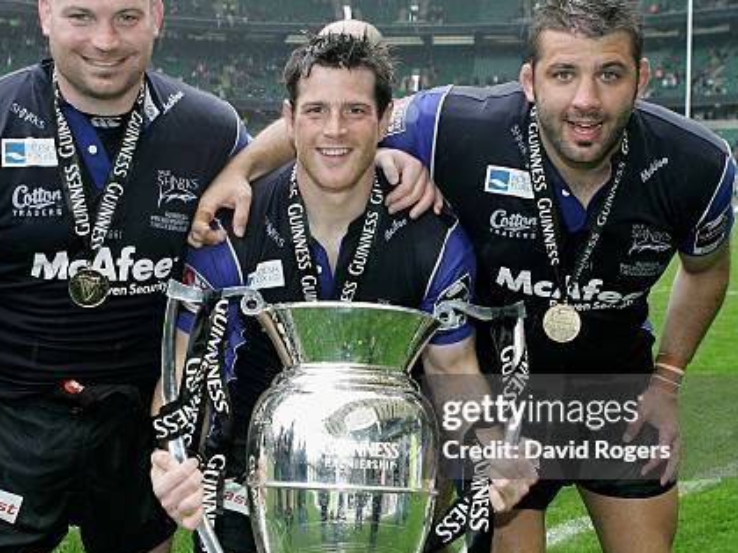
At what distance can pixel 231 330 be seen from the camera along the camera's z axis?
2.44 meters

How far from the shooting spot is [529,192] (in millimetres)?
2581

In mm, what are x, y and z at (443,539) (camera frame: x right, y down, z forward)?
(151, 535, 2076)

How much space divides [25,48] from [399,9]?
57.0ft

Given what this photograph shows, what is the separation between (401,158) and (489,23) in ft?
149

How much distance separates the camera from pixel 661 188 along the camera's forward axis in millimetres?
2631

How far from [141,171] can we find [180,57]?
1791 inches

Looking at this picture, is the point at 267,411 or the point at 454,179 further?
the point at 454,179

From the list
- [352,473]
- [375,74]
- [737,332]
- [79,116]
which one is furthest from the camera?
[737,332]

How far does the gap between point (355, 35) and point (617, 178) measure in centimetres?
81

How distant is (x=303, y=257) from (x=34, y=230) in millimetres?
710

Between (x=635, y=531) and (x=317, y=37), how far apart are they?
59.9 inches

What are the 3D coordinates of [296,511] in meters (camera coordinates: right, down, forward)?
(-0.12, 0.40, 1.74)

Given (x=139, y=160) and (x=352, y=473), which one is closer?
(x=352, y=473)

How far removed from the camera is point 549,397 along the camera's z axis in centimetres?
284

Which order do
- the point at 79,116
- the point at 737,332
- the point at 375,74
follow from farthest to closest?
the point at 737,332 → the point at 79,116 → the point at 375,74

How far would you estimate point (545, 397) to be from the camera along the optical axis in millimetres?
2837

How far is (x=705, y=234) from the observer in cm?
274

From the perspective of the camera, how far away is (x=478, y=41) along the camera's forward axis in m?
47.1

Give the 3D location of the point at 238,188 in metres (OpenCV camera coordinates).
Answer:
(-0.31, -0.21, 2.39)

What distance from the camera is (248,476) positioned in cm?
181

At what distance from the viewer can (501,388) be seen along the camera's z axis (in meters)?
2.16

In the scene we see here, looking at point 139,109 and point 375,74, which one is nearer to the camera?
point 375,74
